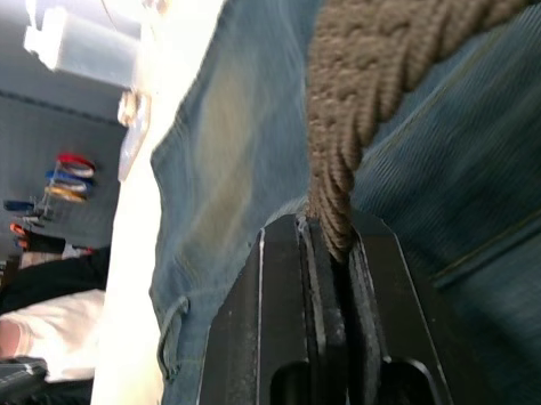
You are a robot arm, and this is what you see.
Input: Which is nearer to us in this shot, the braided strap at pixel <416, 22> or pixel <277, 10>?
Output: the braided strap at pixel <416, 22>
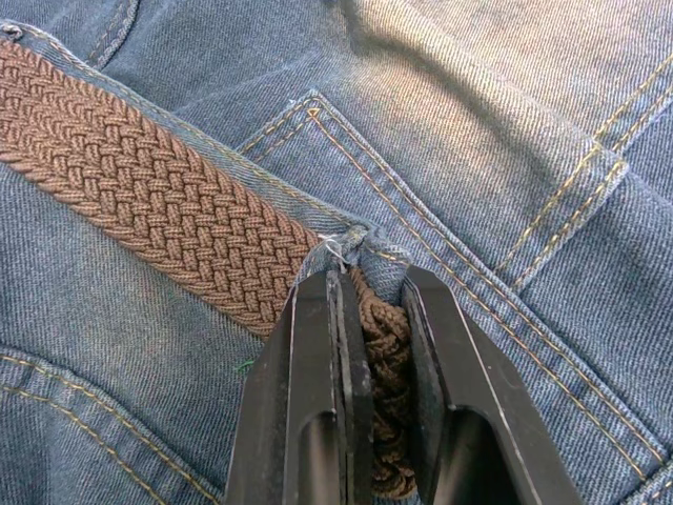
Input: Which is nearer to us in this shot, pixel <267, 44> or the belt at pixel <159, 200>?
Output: the belt at pixel <159, 200>
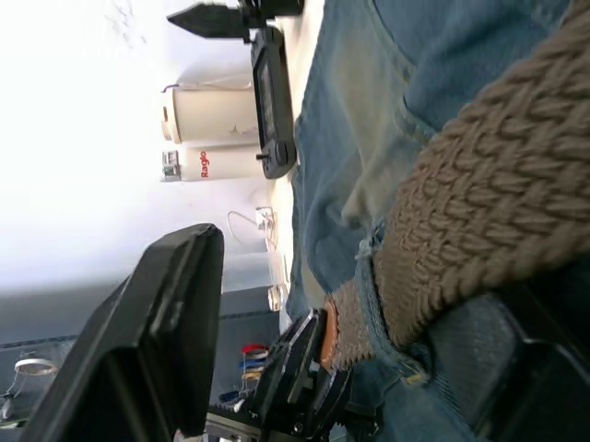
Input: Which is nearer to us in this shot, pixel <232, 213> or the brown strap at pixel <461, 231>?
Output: the brown strap at pixel <461, 231>
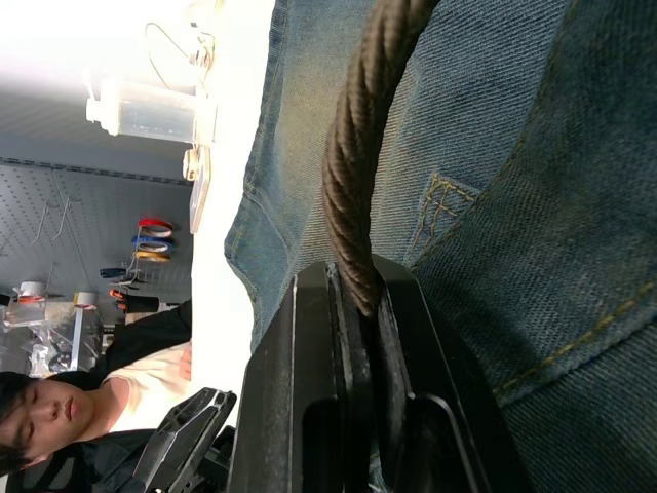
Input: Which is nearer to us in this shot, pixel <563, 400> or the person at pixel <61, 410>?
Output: pixel <563, 400>
